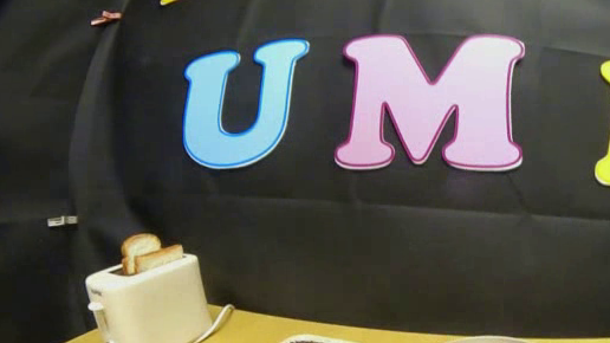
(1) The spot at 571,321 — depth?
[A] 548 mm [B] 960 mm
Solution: A
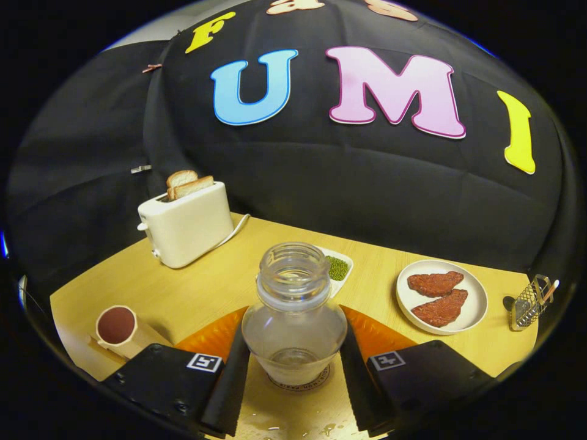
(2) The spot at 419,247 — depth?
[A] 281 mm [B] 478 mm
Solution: B
